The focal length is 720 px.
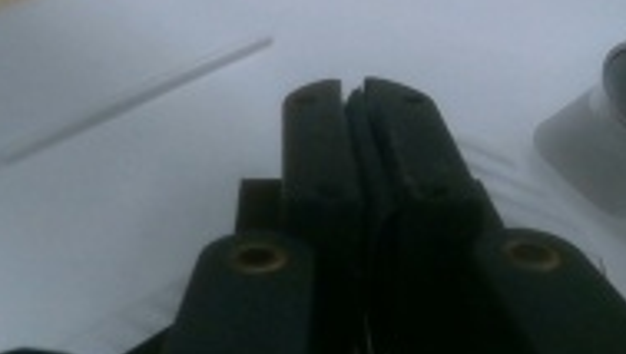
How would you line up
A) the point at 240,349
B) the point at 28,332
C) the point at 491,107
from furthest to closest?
the point at 491,107 → the point at 28,332 → the point at 240,349

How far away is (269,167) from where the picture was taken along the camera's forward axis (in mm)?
122

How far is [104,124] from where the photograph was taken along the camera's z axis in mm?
132

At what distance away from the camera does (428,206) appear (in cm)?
7.4

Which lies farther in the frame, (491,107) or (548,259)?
(491,107)

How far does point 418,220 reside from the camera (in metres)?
0.075

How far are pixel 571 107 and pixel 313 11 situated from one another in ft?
0.181

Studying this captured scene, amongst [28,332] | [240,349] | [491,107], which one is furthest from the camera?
[491,107]

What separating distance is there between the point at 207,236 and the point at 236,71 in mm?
37

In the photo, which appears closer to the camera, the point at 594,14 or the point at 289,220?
the point at 289,220

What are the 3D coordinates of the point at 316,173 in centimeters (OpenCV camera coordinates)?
(0.0, 0.0, 8.0)

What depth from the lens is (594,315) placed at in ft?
0.206

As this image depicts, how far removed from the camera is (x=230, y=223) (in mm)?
119

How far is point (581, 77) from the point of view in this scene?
0.141 metres

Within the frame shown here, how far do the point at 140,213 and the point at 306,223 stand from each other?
5.5cm

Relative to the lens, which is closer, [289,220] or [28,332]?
[289,220]

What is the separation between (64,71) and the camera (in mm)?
140

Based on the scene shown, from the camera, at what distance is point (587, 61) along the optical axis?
0.143 meters

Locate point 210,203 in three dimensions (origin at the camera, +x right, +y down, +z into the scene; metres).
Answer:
(-0.018, 0.004, 0.124)

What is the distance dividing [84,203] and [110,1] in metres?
0.050

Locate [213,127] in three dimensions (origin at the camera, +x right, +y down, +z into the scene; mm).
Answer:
(-18, -9, 133)

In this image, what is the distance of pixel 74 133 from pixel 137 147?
1.3 cm

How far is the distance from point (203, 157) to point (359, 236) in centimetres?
5.9
